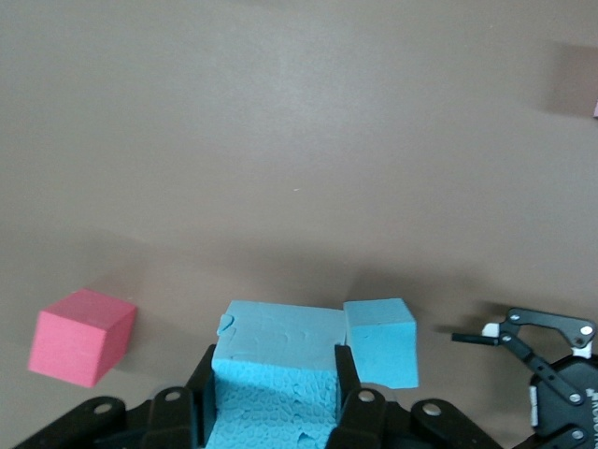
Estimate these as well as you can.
Set the gripper width for the red block at 81,331: how wide is it? Give it in mm. Answer in a sentence.
=> A grasp on the red block at 81,331 requires a jaw opening of about 82 millimeters.
Compute the norm of the vector from the resting blue block at 380,325 to the red block at 81,331. Give it in mm. Answer in a sentence.
=> The resting blue block at 380,325 and the red block at 81,331 sit about 262 millimeters from each other.
How far back from the lens is the resting blue block at 380,325? Give it in mm. Answer in a sentence.
=> Looking through the camera, the resting blue block at 380,325 is about 316 millimeters away.
